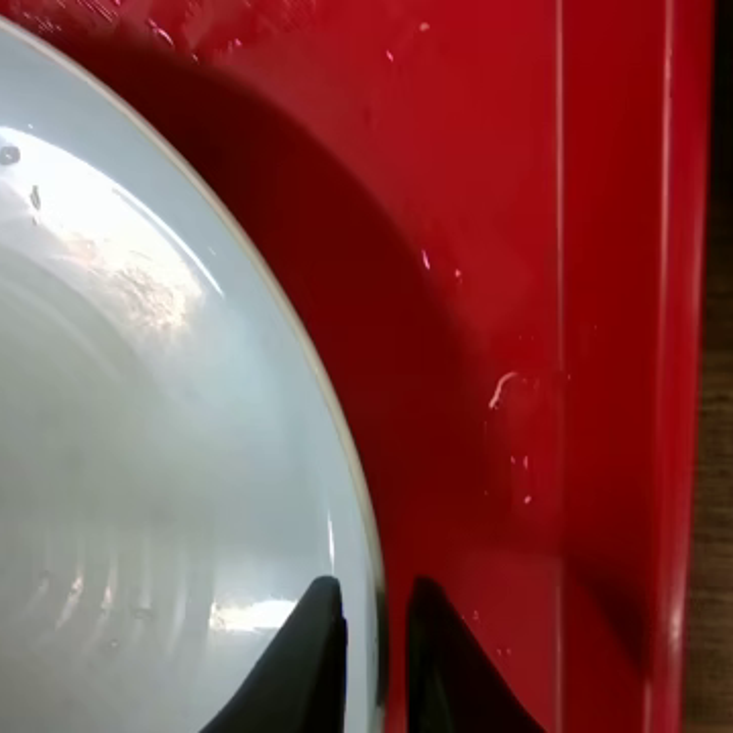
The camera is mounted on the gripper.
Prompt: Which way should the wrist camera pan, right or left, to push the pale blue plate seen at x=35, y=408 out of the image soonest?
Response: right

Prompt: If the camera were level and pointing due north, would the red tray seen at x=546, y=306 be toward the west or east?
Response: east

